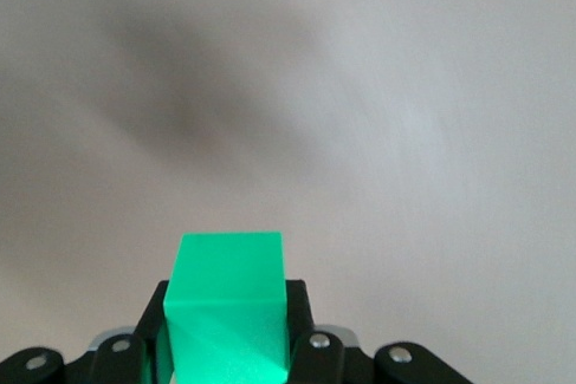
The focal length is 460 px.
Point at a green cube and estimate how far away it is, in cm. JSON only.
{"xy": [226, 301], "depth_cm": 12.5}
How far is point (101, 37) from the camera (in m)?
0.291
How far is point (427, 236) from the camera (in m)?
0.302
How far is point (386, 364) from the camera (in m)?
0.106
